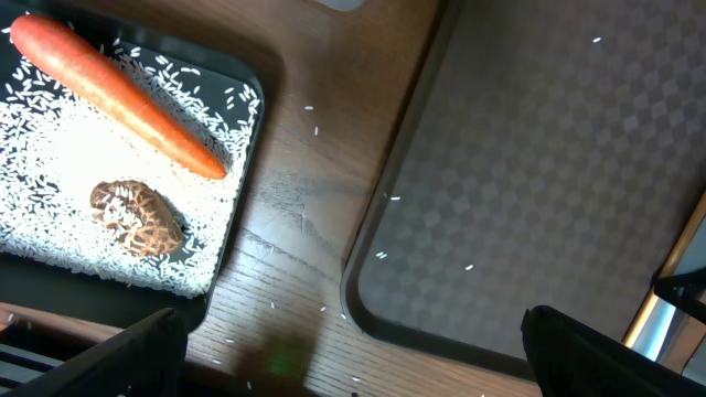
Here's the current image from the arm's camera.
**Question for the scene: gripper goes 7 cm ahead in its facing direction — is the orange carrot seen at (62,54) still beyond it?
Options: Yes | No**
Yes

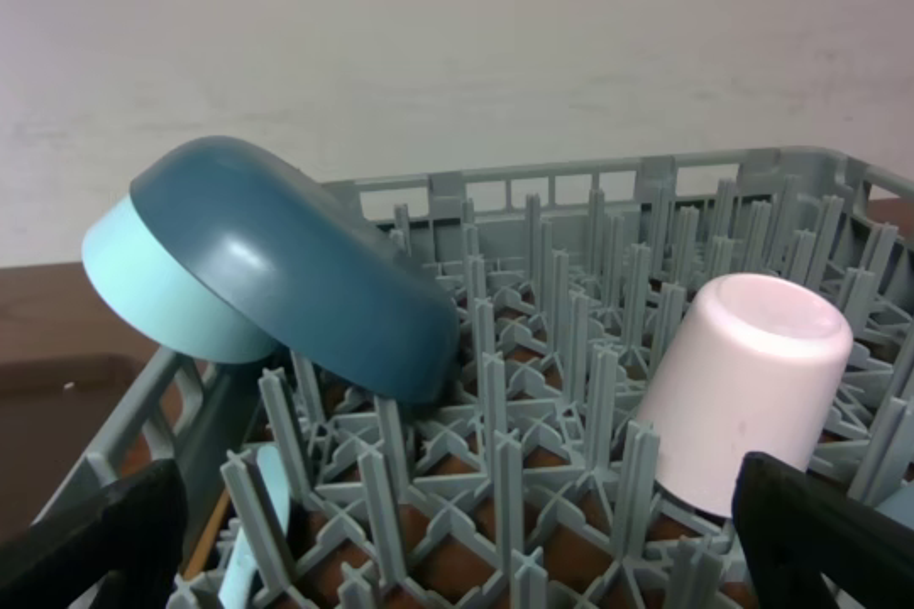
**Question for the scene: gripper goes 8 cm ahead in its facing direction — is the pink cup seen at (743,386) still beyond it?
Options: No | Yes**
Yes

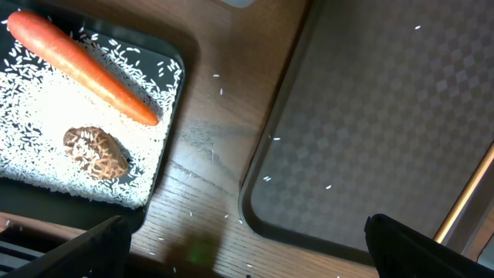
**Question for the scene: gripper goes 30 cm ahead in its facing direction — is the orange carrot seen at (40,35) still beyond it?
Options: No | Yes**
No

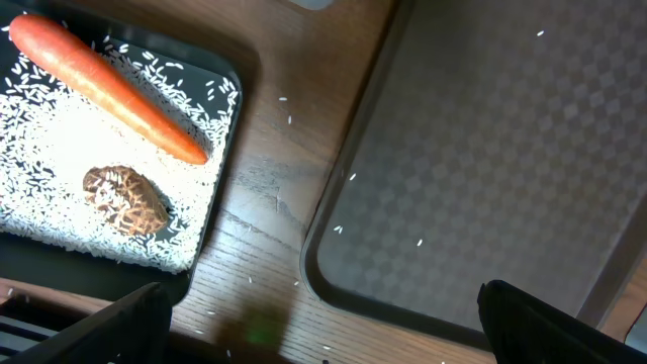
**Question for the scene: gripper goes 6.3 cm ahead in its facing direction — is the orange carrot seen at (57,51) still beyond it?
Options: Yes | No**
Yes

